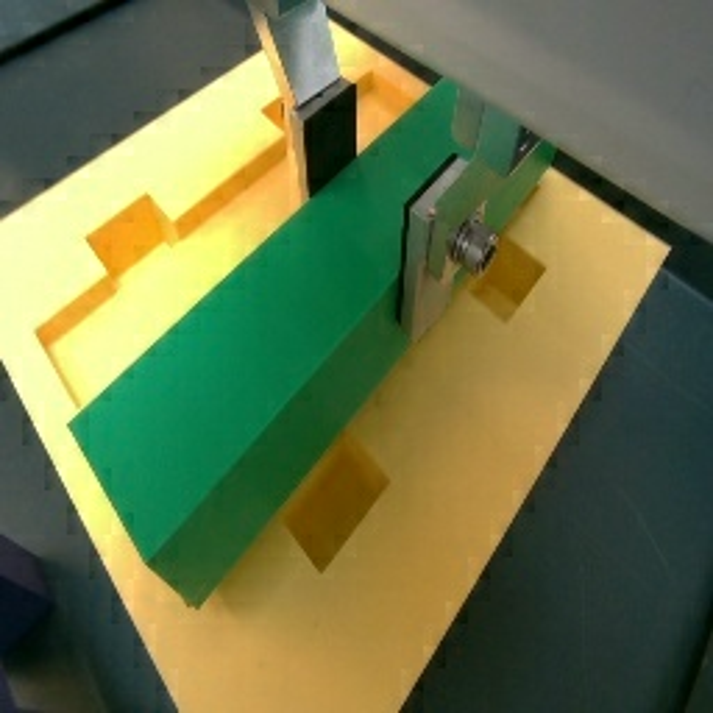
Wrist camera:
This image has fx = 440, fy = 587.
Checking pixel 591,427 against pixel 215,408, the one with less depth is pixel 215,408.
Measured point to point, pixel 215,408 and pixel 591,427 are 19.0 centimetres apart.
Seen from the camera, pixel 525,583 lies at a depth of 18.5 centimetres.
